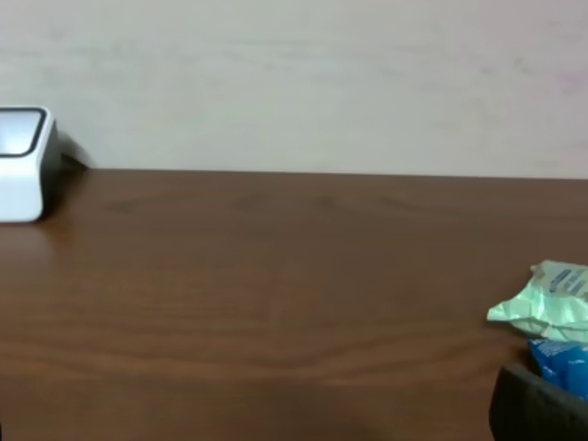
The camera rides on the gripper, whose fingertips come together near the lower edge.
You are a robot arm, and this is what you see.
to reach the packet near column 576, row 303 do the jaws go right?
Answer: Yep
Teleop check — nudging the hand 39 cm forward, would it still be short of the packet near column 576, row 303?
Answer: Nope
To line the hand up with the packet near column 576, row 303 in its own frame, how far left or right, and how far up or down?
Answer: Right: 23.3 cm and down: 10.4 cm
